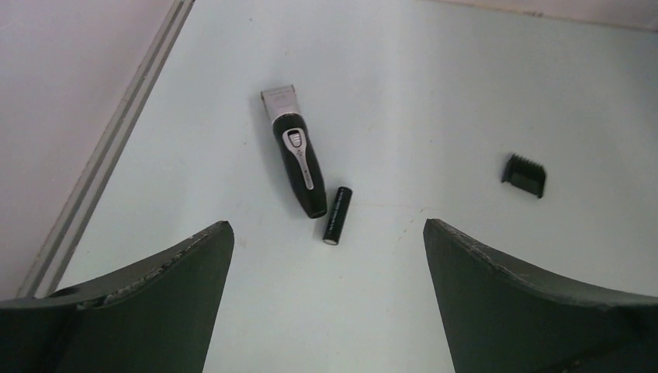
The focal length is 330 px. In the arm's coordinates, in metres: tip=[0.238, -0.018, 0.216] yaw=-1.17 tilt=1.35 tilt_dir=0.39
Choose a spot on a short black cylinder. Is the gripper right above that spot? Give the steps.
Short black cylinder: at (337, 216)
Going straight down, the gripper lands at: (320, 301)
Gap right in the picture ≈ 0.017 m
Gap up in the picture ≈ 0.087 m
Picture right, in the arm's axes = (cos(yaw), sin(yaw)) = (cos(-1.17), sin(-1.17)) = (0.390, -0.921)
Picture up, in the arm's axes = (-sin(yaw), cos(yaw)) = (0.921, 0.390)
Move = gap right × picture right + gap up × picture up = 0.017 × (0.390, -0.921) + 0.087 × (0.921, 0.390) = (0.087, 0.018) m
Goal = tip + move = (0.238, -0.018) + (0.087, 0.018) = (0.325, 0.000) m
Length of the move = √(0.087² + 0.018²) = 0.089 m
Lined up (within 0.02 m)? 0.089 ≥ 0.02, so no
